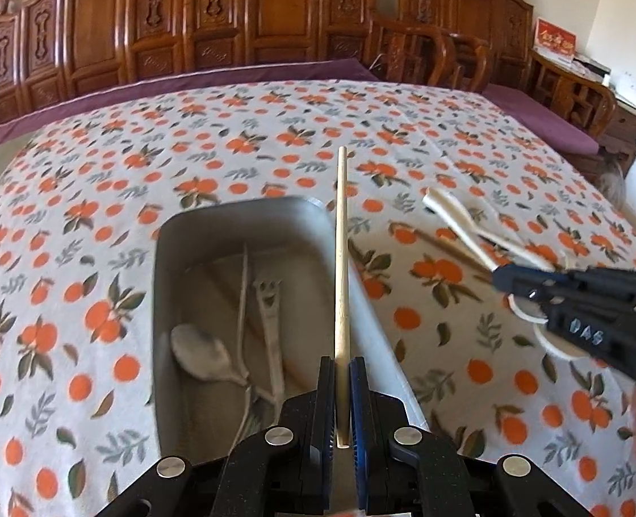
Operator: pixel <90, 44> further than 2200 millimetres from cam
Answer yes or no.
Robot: No.
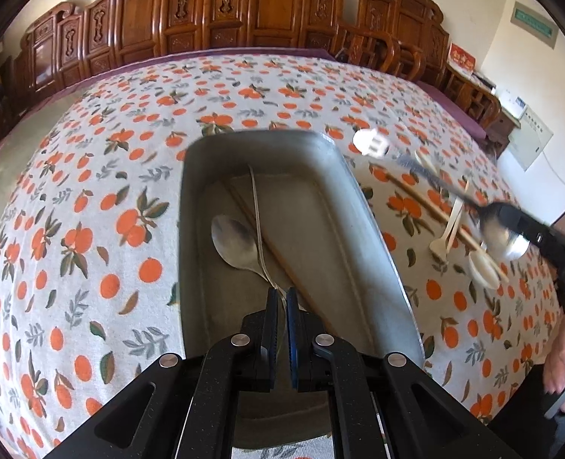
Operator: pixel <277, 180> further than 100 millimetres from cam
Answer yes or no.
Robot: Yes.
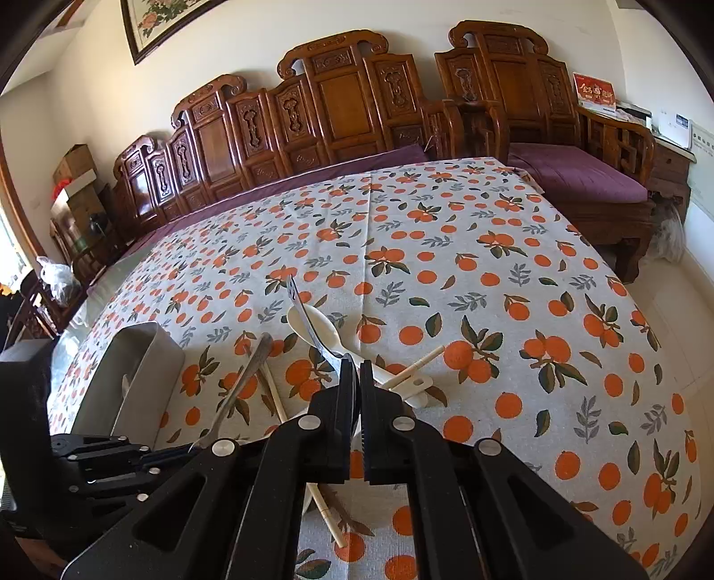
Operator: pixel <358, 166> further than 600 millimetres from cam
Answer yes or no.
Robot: Yes.
